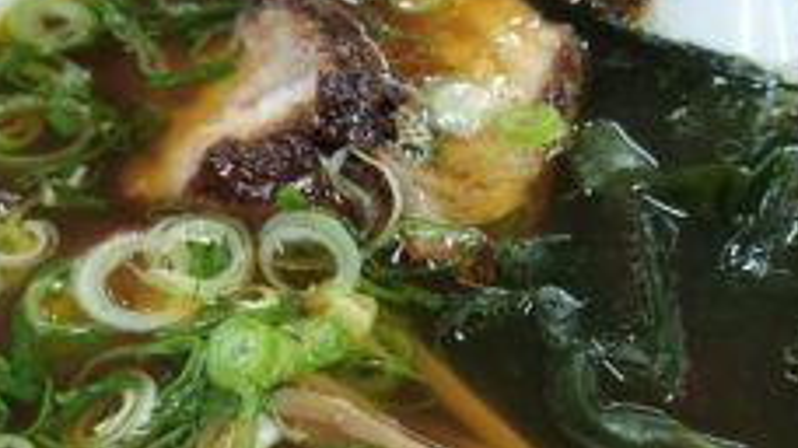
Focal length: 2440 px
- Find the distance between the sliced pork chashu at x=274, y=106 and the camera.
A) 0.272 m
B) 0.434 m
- B
